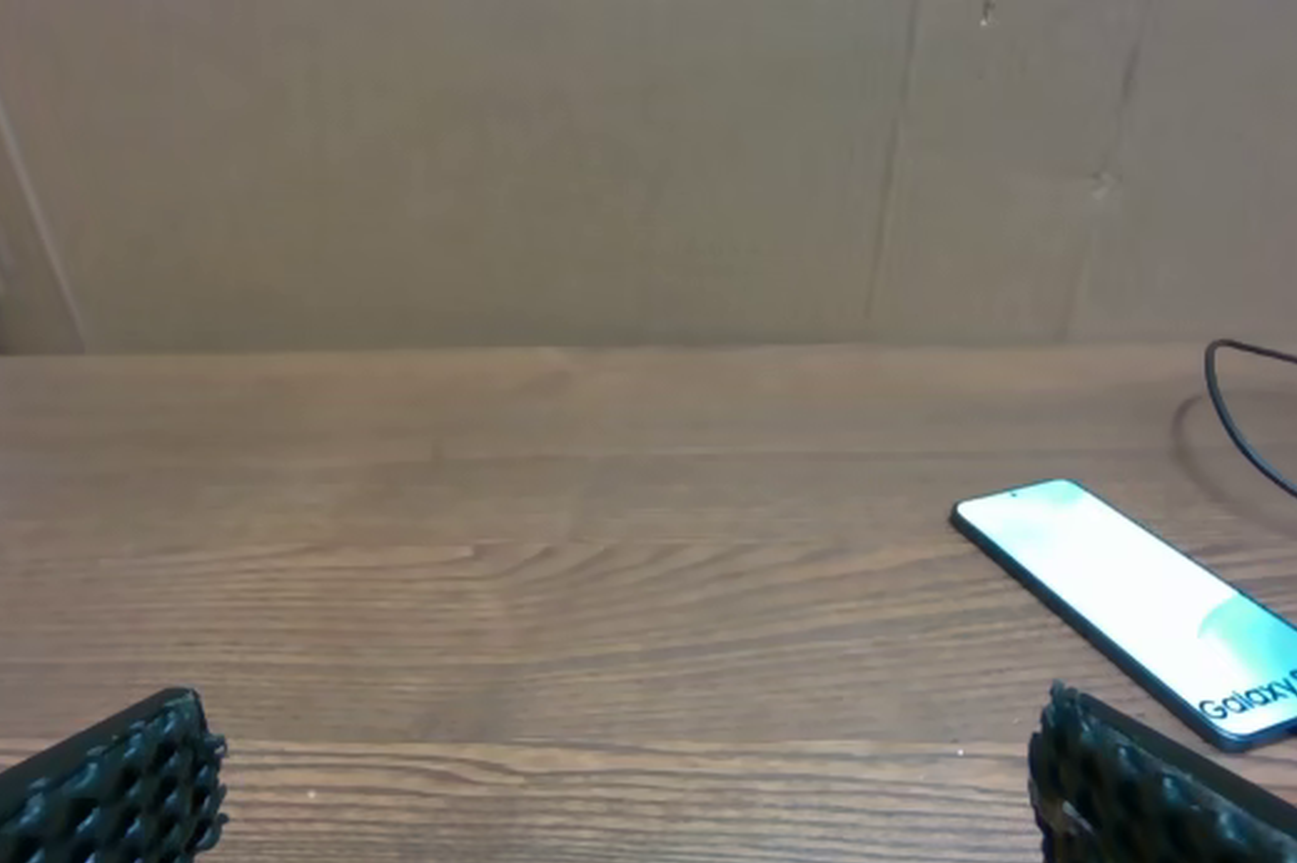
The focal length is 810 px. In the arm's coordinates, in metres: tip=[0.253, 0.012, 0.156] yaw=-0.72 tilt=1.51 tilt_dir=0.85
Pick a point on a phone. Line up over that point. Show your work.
Phone: pixel (1243, 674)
Going straight down, the gripper lands: below the picture
Gap right in the picture: about 0.244 m
Gap up in the picture: about 0.159 m
Picture right, in the arm's axes = (cos(yaw), sin(yaw)) = (cos(-0.72), sin(-0.72)) = (0.752, -0.659)
Picture up, in the arm's axes = (-sin(yaw), cos(yaw)) = (0.659, 0.752)
Move = gap right * picture right + gap up * picture up = 0.244 * (0.752, -0.659) + 0.159 * (0.659, 0.752) = (0.288, -0.041) m
Target = tip + move = (0.253, 0.012) + (0.288, -0.041) = (0.541, -0.029) m
Distance to move = sqrt(0.288^2 + (-0.041)^2) = 0.291 m
Lined up already (within 0.02 m)? 0.291 >= 0.02, so no
